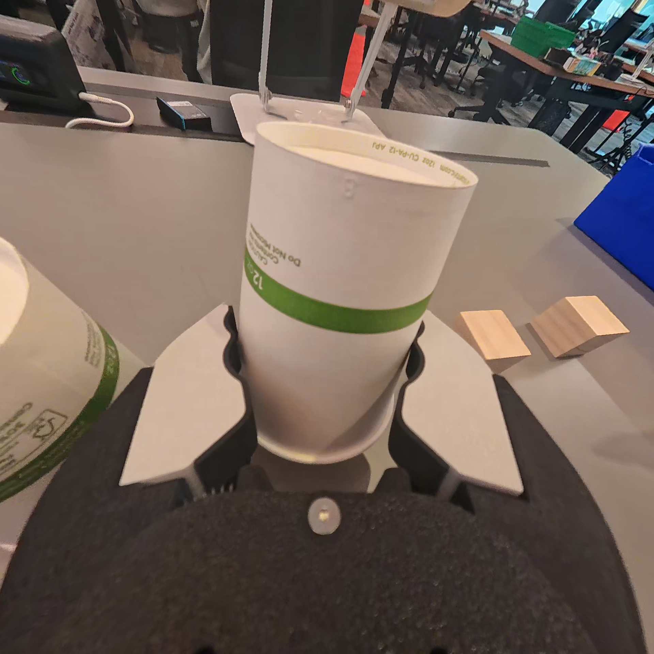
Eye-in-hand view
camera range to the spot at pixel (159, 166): 283 mm
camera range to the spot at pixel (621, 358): 260 mm
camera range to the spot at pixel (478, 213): 365 mm
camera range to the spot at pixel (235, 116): 379 mm
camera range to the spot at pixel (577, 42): 2491 mm
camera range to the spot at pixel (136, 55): 2208 mm
